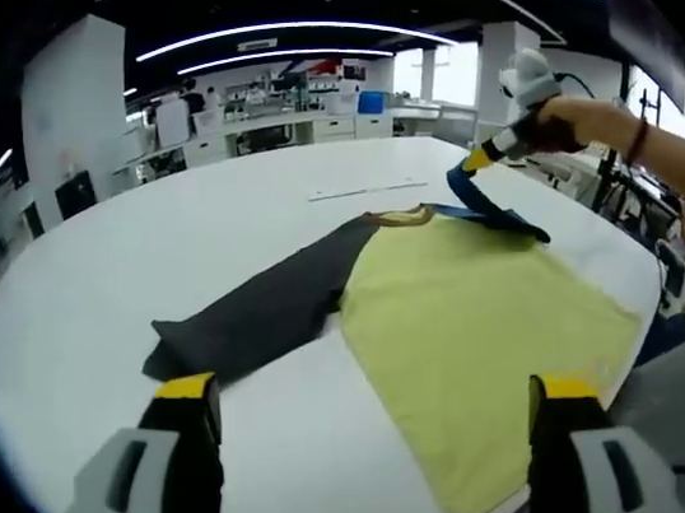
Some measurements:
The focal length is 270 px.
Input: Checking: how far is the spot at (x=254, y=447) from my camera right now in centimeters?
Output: 16.8 centimetres
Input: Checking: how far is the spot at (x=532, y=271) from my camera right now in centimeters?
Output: 32.3 centimetres
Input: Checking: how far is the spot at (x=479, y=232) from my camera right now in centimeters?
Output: 41.1 centimetres
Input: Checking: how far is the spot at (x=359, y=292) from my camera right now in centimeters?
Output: 30.8 centimetres
